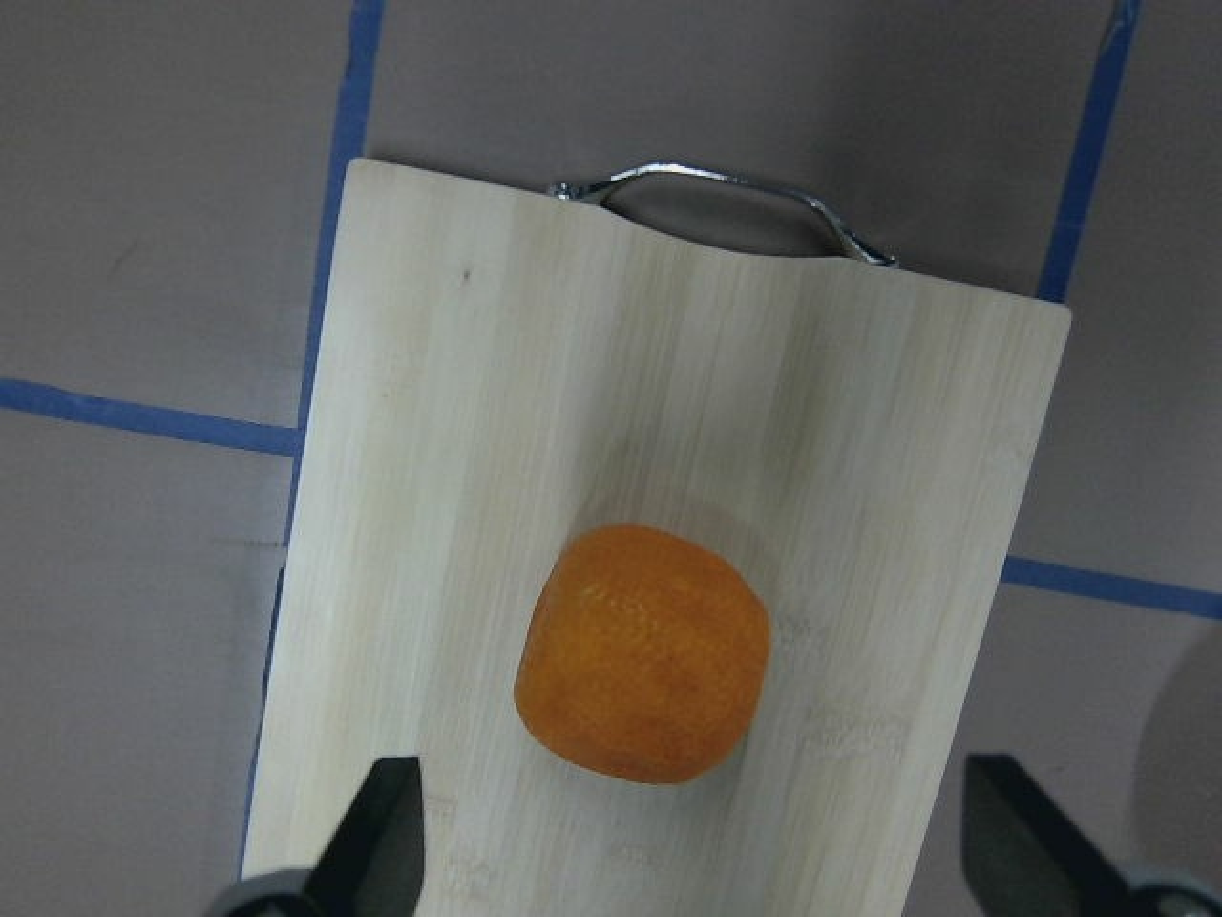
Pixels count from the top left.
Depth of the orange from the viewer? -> About 20.7 centimetres.
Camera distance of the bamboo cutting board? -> About 25.2 centimetres.
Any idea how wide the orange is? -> About 6.0 centimetres.
